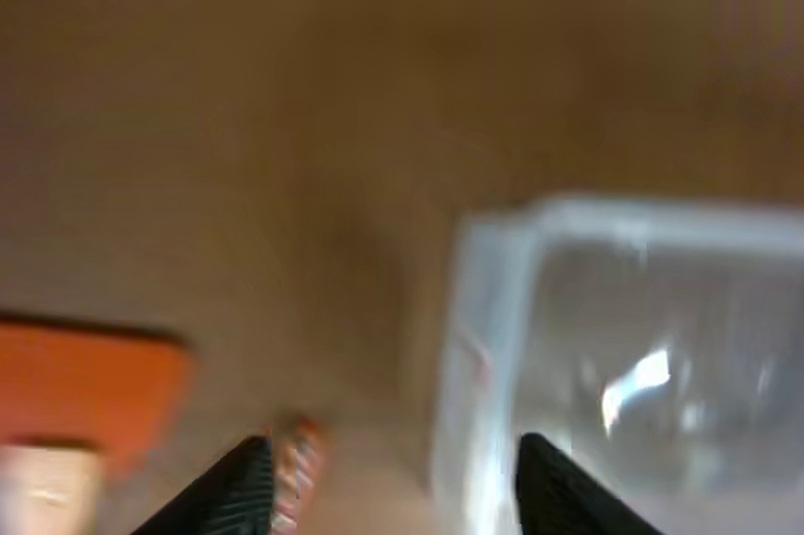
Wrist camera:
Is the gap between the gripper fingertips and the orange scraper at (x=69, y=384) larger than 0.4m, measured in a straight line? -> no
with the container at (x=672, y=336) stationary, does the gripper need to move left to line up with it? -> no
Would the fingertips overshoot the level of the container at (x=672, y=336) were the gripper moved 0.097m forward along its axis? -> no
